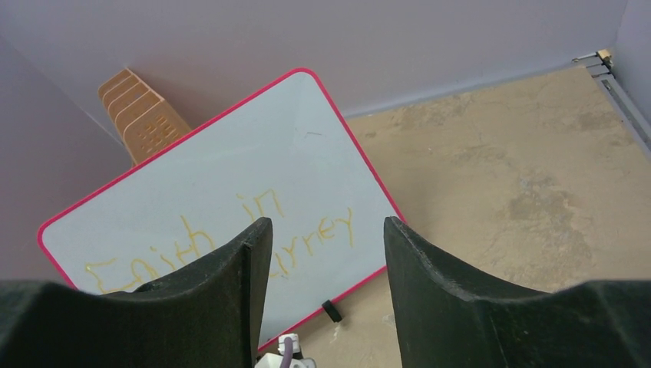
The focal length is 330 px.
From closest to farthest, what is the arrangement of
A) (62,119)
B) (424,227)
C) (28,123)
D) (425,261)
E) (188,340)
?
(188,340) < (425,261) < (424,227) < (28,123) < (62,119)

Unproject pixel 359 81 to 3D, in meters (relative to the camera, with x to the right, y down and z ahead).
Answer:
(0.062, -0.236, 0.728)

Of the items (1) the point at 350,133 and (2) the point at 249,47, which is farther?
(2) the point at 249,47

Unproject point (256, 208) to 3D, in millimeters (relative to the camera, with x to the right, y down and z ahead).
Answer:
(-100, 26, 448)

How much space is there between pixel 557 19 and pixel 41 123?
111.9 centimetres

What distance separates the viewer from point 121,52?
2.406 ft

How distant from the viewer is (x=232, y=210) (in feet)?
1.458

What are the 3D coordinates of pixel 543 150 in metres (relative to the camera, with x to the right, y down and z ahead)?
(0.336, -0.062, 0.524)

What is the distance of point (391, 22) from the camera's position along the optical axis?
62.0cm

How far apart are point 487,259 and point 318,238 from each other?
23.2cm

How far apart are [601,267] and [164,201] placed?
0.549 meters

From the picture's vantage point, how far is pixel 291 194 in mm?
451

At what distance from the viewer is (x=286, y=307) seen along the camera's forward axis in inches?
18.21

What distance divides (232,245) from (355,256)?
0.375 m

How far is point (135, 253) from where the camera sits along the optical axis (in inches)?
17.12

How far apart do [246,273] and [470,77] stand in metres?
0.716

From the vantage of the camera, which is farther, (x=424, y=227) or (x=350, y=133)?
(x=424, y=227)

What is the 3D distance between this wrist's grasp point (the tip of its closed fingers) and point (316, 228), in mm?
311

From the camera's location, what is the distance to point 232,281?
9.0 centimetres

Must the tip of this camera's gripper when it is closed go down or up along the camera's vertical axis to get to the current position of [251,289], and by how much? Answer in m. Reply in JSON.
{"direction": "down", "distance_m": 0.018}

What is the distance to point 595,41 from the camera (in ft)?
1.990

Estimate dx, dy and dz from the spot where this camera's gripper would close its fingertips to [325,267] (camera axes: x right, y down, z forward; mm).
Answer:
(-7, 94, 314)

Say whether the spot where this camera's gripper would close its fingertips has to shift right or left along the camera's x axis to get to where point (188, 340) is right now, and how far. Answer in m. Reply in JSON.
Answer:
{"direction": "left", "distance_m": 0.026}

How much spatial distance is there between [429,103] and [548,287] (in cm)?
42.5

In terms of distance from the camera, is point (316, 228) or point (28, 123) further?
point (28, 123)

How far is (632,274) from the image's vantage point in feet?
1.246

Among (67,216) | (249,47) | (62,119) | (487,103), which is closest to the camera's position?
(67,216)
